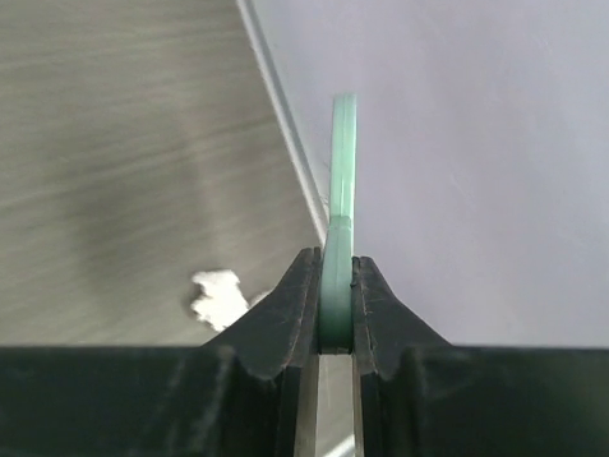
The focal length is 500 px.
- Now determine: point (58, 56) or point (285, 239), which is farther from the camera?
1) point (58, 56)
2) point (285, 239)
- 2
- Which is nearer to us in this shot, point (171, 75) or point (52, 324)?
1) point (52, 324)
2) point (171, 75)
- 1
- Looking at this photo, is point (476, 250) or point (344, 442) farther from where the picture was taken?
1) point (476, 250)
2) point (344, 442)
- 2
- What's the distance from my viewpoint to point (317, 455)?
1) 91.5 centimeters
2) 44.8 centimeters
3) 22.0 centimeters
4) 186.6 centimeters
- 2
